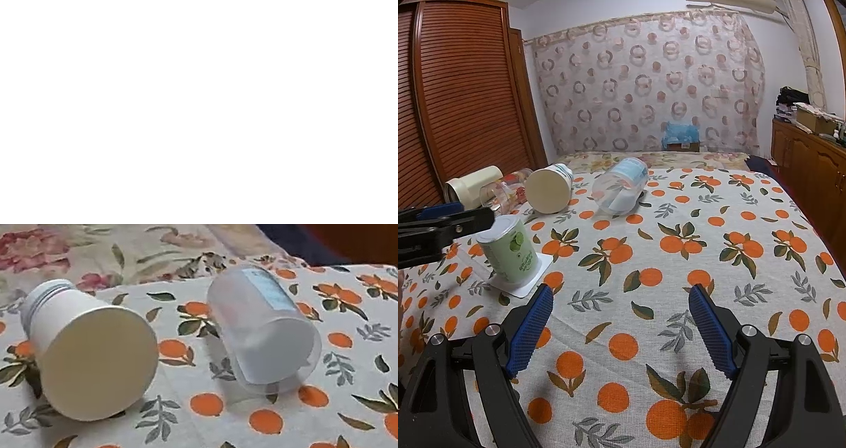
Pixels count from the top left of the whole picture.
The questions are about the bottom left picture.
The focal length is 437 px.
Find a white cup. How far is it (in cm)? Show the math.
Pixel: (93, 347)
Edges: (55, 410), (106, 302)
Apparent size = sqrt((106 - 55)^2 + (410 - 302)^2) = 119 px
Physical size ≈ 6.5 cm
Depth = focal length * physical size / apparent size = 437 * 6.5 / 119 = 23.9 cm
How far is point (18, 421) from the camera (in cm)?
25.6
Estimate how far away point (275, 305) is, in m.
0.253
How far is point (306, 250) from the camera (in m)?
1.146
